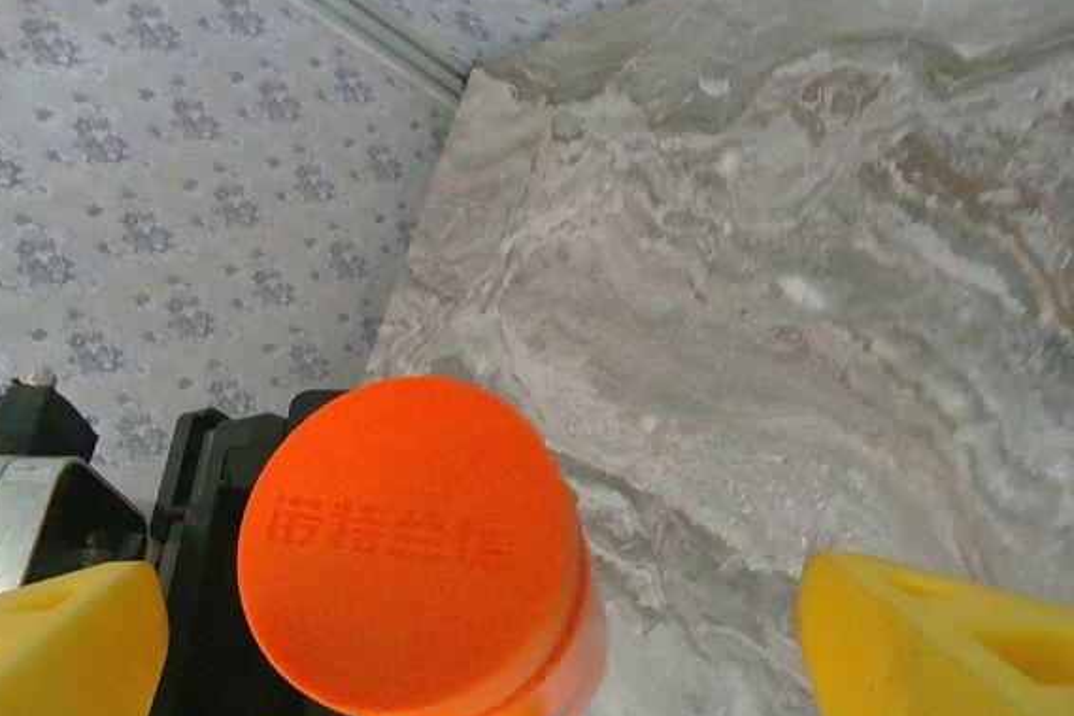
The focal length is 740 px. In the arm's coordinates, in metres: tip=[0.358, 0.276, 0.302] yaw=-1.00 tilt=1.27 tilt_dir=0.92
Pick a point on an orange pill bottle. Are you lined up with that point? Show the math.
Orange pill bottle: at (418, 588)
Where the gripper would land if lowered vertically: (480, 593)
Error right in the picture ≈ 0.004 m
Error up in the picture ≈ -0.003 m
Picture right, in the arm's axes = (cos(yaw), sin(yaw)) = (cos(-1.00), sin(-1.00)) = (0.540, -0.841)
Picture up, in the arm's axes = (-sin(yaw), cos(yaw)) = (0.841, 0.540)
Move = error right × picture right + error up × picture up = 0.004 × (0.540, -0.841) + (-0.003) × (0.841, 0.540) = (0.000, -0.005) m
New position = tip + move = (0.358, 0.276) + (0.000, -0.005) = (0.358, 0.271) m
Distance to move = √(0.000² + (-0.005)²) = 0.005 m
Lined up (within 0.02 m)? 0.005 < 0.02, so yes
